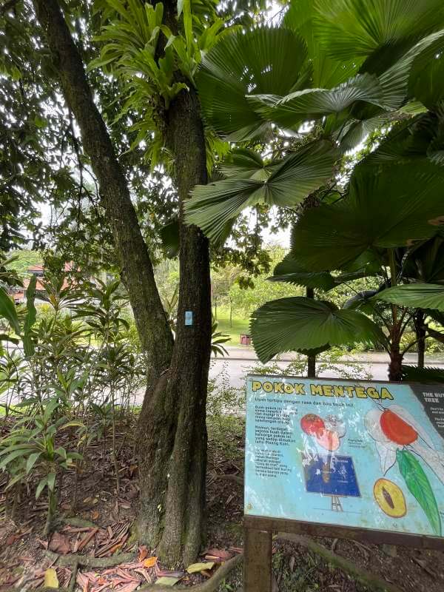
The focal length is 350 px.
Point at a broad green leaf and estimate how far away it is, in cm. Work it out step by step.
Position in the image: (260, 191)
Edges: (186, 220), (337, 155)
Apparent size = √((337 - 186)² + (220 - 155)²) = 164 px
True size ≈ 85.0 cm
Depth = focal length · true size / apparent size = 350 · 85.0 / 164 = 181.4 cm
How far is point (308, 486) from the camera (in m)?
1.582
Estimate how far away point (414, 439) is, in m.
1.615
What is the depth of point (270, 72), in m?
1.948
